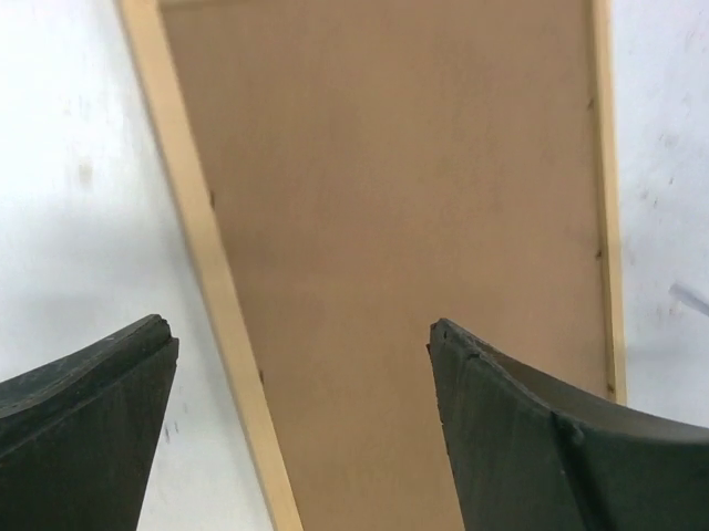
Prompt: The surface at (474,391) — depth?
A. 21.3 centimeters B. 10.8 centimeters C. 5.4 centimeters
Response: B

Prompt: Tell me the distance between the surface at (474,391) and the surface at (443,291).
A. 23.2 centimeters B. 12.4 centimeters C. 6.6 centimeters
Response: A

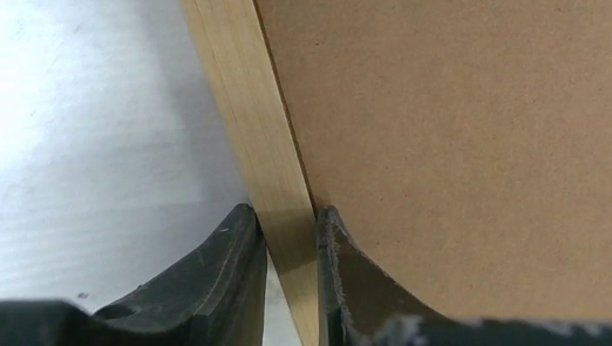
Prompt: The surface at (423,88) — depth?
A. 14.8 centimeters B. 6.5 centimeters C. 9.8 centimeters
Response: A

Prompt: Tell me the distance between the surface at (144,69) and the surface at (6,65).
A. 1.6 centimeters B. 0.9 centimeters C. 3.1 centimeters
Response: C

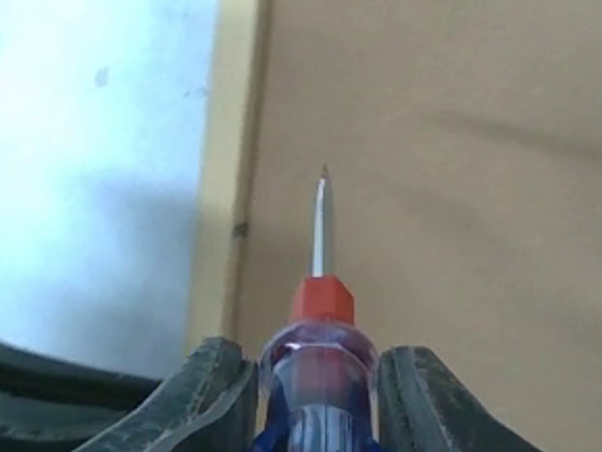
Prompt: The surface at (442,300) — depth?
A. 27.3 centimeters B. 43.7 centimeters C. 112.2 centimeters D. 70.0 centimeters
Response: A

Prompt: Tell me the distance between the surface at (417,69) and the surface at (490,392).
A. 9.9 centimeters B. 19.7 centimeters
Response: A

